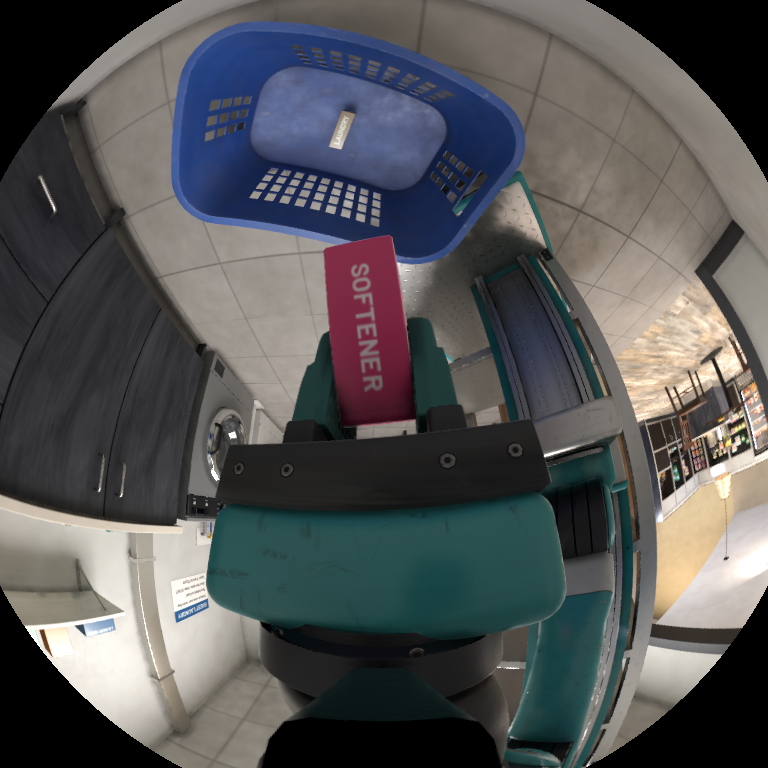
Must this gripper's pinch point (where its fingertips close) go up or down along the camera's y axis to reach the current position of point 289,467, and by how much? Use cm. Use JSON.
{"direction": "down", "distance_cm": 3.9}

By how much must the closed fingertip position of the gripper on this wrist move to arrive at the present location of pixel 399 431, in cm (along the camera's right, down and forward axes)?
(15.1, 47.5, 236.7)

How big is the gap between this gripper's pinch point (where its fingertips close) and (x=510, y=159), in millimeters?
454

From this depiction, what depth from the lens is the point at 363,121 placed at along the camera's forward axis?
38.8 cm

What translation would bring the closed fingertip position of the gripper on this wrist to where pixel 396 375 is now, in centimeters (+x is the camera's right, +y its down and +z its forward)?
(0.6, 1.2, -3.6)

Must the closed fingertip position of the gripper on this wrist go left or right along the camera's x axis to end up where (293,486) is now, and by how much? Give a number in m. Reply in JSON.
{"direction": "left", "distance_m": 0.023}

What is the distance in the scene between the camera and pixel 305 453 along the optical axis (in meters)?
0.069

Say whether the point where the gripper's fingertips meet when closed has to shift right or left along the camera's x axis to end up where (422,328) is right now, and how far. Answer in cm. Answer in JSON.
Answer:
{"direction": "right", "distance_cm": 1.7}

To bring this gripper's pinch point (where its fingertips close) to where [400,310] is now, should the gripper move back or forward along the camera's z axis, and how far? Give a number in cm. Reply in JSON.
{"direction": "back", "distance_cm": 3.7}

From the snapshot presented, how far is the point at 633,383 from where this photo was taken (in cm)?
184.0

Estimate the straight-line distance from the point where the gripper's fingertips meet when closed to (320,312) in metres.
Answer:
0.950

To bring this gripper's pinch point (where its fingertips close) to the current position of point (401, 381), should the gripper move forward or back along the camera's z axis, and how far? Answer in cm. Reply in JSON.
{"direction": "back", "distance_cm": 3.6}

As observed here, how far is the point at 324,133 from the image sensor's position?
407 millimetres

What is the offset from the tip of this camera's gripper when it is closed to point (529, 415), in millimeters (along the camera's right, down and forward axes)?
(296, 79, 340)

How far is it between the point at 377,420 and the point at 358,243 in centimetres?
7.1

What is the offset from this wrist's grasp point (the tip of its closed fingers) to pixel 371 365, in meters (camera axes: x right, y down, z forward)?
(-0.003, 0.009, -0.035)

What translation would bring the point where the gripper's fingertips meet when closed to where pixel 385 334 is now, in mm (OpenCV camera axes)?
(2, -3, -36)

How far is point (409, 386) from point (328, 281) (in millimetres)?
52

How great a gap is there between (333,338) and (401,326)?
0.026 m

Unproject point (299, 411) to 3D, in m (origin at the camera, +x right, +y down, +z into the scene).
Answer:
(-0.030, 0.010, 0.088)
